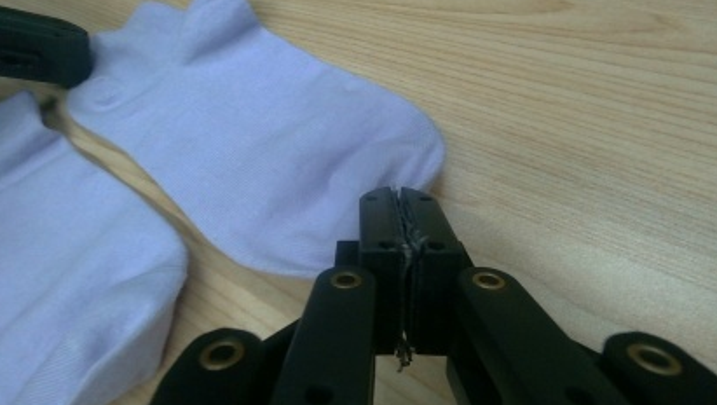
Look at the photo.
<question>Work out which of the point at <266, 34> and the point at <560, 304> is closer to the camera. Reply in plain English.</question>
<answer>Of the point at <560, 304> and the point at <266, 34>, the one nearer the lens is the point at <560, 304>.</answer>
<question>how far the point at <349, 157> from the point at <266, 34>
Reply in plain English.</question>
<answer>The point at <349, 157> and the point at <266, 34> are 8.5 cm apart.</answer>
<question>Work out how far the point at <349, 157> is from the camera's viewpoint. Reply in plain English.</question>
<answer>The estimated depth of the point at <349, 157> from the camera is 12.6 cm.</answer>
<question>Checking: how far is the point at <327, 81> from the point at <393, 369>? Reply in plain English.</question>
<answer>From the point at <327, 81> to the point at <393, 369> it is 11.0 cm.</answer>
